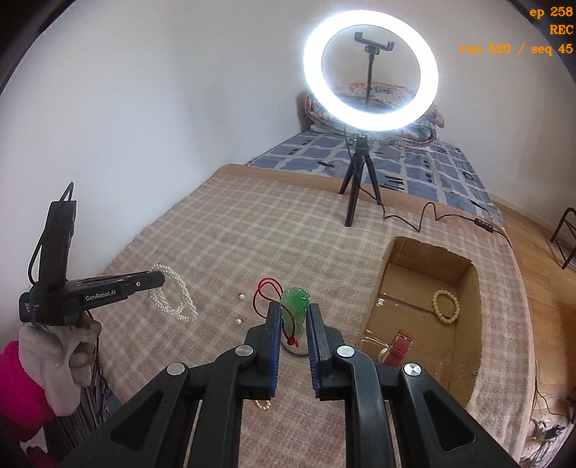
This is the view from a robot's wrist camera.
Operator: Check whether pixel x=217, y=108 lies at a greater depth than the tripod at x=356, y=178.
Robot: yep
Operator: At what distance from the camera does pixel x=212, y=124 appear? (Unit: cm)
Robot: 62.2
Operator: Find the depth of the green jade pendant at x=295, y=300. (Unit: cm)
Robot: 13.0
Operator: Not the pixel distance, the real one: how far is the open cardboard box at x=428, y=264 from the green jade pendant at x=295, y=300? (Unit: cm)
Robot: 32.1
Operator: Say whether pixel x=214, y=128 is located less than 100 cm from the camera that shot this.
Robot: yep
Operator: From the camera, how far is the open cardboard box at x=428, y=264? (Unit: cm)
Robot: 34.0
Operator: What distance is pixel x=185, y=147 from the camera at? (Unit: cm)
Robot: 56.4
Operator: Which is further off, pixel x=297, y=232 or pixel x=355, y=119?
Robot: pixel x=297, y=232
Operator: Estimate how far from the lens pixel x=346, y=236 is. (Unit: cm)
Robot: 45.3
